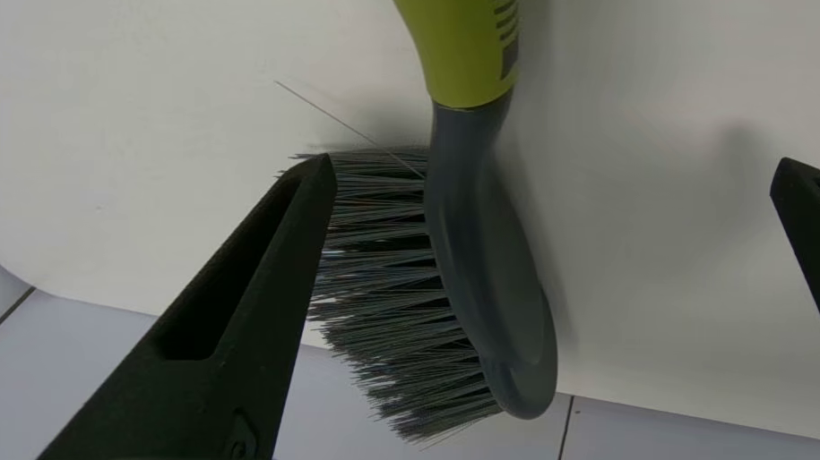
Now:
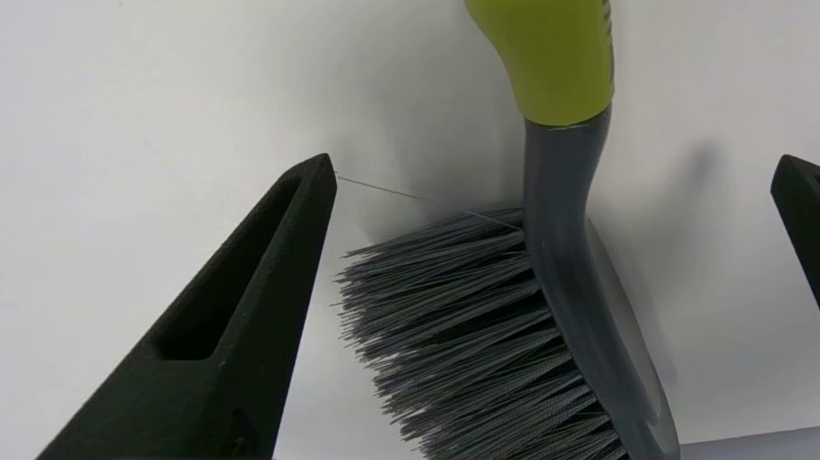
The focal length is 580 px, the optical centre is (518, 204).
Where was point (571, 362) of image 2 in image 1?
[445, 300]
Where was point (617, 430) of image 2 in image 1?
[482, 366]
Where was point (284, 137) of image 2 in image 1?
[260, 44]
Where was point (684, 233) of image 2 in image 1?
[591, 219]
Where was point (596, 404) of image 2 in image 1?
[466, 339]
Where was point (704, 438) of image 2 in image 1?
[598, 397]
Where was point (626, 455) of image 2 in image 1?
[487, 389]
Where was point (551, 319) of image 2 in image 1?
[433, 262]
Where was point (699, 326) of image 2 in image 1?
[600, 301]
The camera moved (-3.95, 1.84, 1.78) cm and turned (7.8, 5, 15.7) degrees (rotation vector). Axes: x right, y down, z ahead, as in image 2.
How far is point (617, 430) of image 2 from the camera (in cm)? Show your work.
Same point in image 1: (482, 366)
Lens distortion: small
With the camera's turn undone = (482, 366) rotated by (-7.8, -5, -15.7) degrees = (487, 467)
Disparity in x = 487 - 617 = -130 px
Pixels from centre = 487 - 518 = -31 px
Depth = (focal length · move right - pixels from centre · move ahead) / disparity = (580 · (-3.95) - (-31) · 1.78) / (-130) = (-2291 - (-55.18)) / (-130) = -2235.82 / (-130) = 17.2 cm
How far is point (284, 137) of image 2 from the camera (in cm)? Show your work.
Same point in image 1: (260, 44)
Lens distortion: small
With the camera's turn undone = (260, 44) rotated by (-7.8, -5, -15.7) degrees = (179, 204)
Disparity in x = 179 - 284 = -105 px
Pixels from centre = 179 - 518 = -339 px
Depth = (focal length · move right - pixels from centre · move ahead) / disparity = (580 · (-3.95) - (-339) · 1.78) / (-105) = (-2291 - (-603.42)) / (-105) = -1687.58 / (-105) = 16.1 cm
